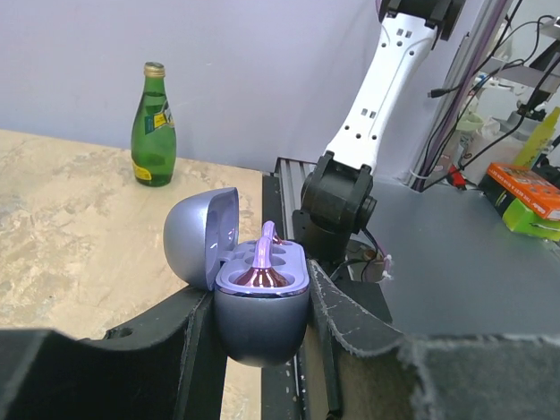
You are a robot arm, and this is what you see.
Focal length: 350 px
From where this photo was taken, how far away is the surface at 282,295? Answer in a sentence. Seen from the camera, the surface at 282,295 lies at a depth of 90 millimetres.
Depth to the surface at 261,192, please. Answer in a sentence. The scene depth at the surface at 261,192 is 626 millimetres.
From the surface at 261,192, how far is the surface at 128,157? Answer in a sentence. The vector from the surface at 261,192 to the surface at 128,157 has a length of 250 millimetres.
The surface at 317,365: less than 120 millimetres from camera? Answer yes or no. Yes.
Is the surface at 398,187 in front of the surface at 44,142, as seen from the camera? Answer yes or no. No.
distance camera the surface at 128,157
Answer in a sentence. The surface at 128,157 appears at a camera distance of 634 millimetres.
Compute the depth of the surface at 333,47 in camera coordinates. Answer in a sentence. The z-distance from the camera to the surface at 333,47 is 611 millimetres.
